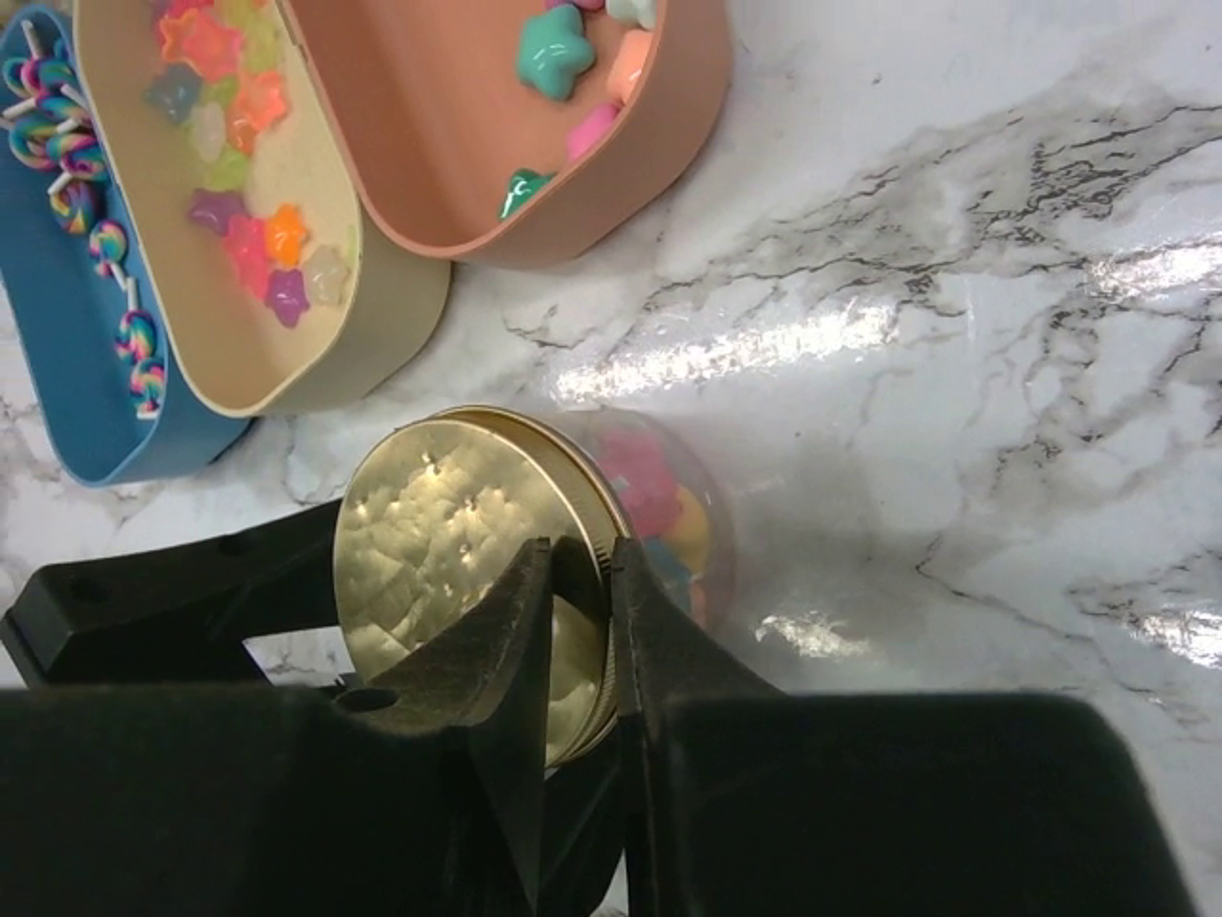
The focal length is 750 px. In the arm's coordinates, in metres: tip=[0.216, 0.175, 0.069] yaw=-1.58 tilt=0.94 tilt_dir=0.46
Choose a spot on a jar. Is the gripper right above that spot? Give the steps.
Jar: at (472, 482)
Spot straight below the gripper: (673, 534)
Error right in the image ≈ -0.025 m
Error up in the image ≈ 0.015 m
Image right, in the arm's axes = (cos(yaw), sin(yaw)) = (cos(-1.58), sin(-1.58)) = (-0.009, -1.000)
Image up, in the arm's axes = (-sin(yaw), cos(yaw)) = (1.000, -0.009)
Move = error right × image right + error up × image up = -0.025 × (-0.009, -1.000) + 0.015 × (1.000, -0.009) = (0.015, 0.025) m
Target = tip + move = (0.216, 0.175) + (0.015, 0.025) = (0.231, 0.200) m
Distance to move = √(0.015² + 0.025²) = 0.029 m
Lined up (within 0.02 m)? 0.029 ≥ 0.02, so no
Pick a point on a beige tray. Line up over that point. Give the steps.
Beige tray: at (249, 363)
Spot straight below the gripper: (673, 534)
Error right in the image ≈ -0.174 m
Error up in the image ≈ 0.049 m
Image right, in the arm's axes = (cos(yaw), sin(yaw)) = (cos(-1.58), sin(-1.58)) = (-0.009, -1.000)
Image up, in the arm's axes = (-sin(yaw), cos(yaw)) = (1.000, -0.009)
Move = error right × image right + error up × image up = -0.174 × (-0.009, -1.000) + 0.049 × (1.000, -0.009) = (0.051, 0.174) m
Target = tip + move = (0.216, 0.175) + (0.051, 0.174) = (0.267, 0.349) m
Distance to move = √(0.051² + 0.174²) = 0.181 m
Lined up before the move (within 0.02 m)? 0.181 ≥ 0.02, so no
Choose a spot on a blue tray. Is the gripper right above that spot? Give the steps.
Blue tray: at (69, 306)
Spot straight below the gripper: (673, 534)
Error right in the image ≈ -0.303 m
Error up in the image ≈ 0.081 m
Image right, in the arm's axes = (cos(yaw), sin(yaw)) = (cos(-1.58), sin(-1.58)) = (-0.009, -1.000)
Image up, in the arm's axes = (-sin(yaw), cos(yaw)) = (1.000, -0.009)
Move = error right × image right + error up × image up = -0.303 × (-0.009, -1.000) + 0.081 × (1.000, -0.009) = (0.084, 0.302) m
Target = tip + move = (0.216, 0.175) + (0.084, 0.302) = (0.300, 0.477) m
Distance to move = √(0.084² + 0.302²) = 0.313 m
Lined up (within 0.02 m)? 0.313 ≥ 0.02, so no
